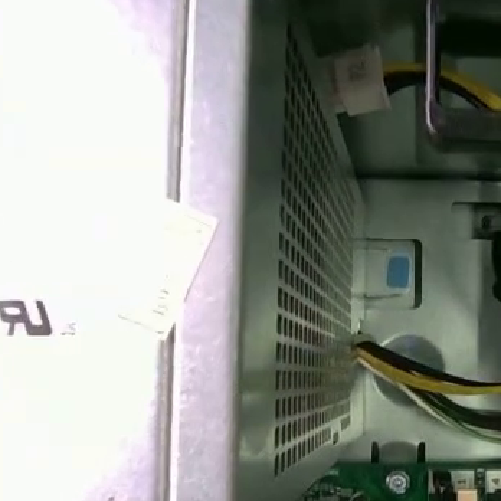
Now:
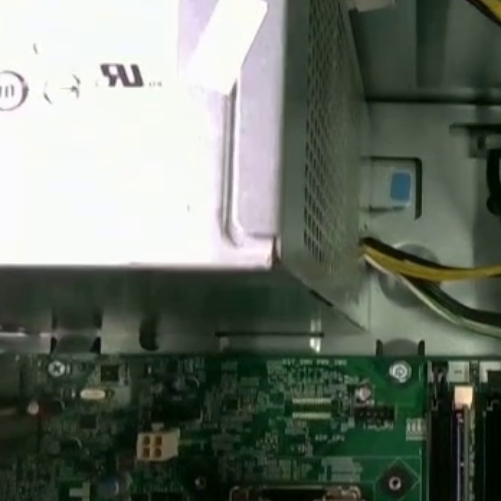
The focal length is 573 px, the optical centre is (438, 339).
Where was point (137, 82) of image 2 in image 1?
[44, 327]
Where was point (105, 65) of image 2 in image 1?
[3, 304]
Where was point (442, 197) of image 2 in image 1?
[444, 284]
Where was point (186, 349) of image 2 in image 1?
hidden
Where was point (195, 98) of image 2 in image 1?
[120, 349]
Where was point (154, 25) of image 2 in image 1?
[67, 249]
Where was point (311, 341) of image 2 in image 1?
hidden
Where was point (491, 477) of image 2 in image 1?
out of view
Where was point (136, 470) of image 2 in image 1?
out of view
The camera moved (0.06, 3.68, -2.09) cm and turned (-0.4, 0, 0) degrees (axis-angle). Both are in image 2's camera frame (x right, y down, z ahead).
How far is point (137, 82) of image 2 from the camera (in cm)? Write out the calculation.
Match in image 1: (44, 327)
Lens distortion: too large to triangulate
Depth: about 8.5 cm
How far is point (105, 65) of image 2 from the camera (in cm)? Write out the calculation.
Match in image 1: (3, 304)
Lens distortion: too large to triangulate
Depth: about 8.5 cm
